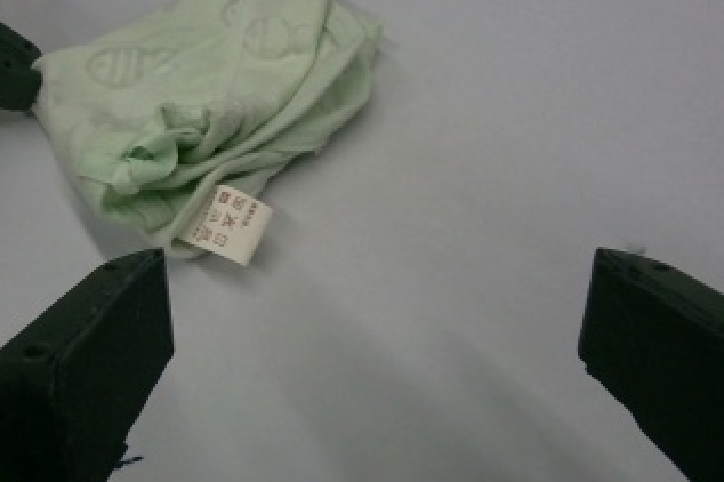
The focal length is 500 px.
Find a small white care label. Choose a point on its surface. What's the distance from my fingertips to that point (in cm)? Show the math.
Where the fingertips would meet: at (369, 266), depth ≈ 11.2 cm
Small white care label: at (227, 227), depth ≈ 16.3 cm
Forward = object depth − fingertip depth = 16.3 − 11.2 = 5.1 cm
Right of the fingertips ≈ -4.3 cm
Down from the fingertips ≈ -1.0 cm
Straight-line distance = √(forward² + right² + down²) = √(5.1² + (-4.3)² + (-1.0)²) = 6.7 cm
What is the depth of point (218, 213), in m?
0.166
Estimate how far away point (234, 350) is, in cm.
14.1
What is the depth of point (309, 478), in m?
0.118
